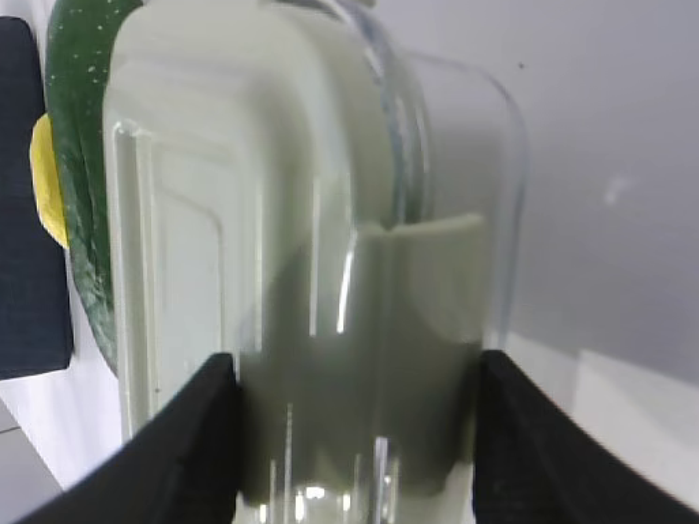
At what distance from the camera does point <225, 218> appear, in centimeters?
About 11.2 centimeters.
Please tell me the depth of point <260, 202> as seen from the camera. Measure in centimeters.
About 9.8 centimeters from the camera.
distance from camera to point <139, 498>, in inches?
3.0 inches, roughly.
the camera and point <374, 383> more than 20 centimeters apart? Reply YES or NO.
NO
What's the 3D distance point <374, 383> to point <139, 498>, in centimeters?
Around 3.6 centimeters.
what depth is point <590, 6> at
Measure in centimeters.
Somewhere near 11.7 centimeters.
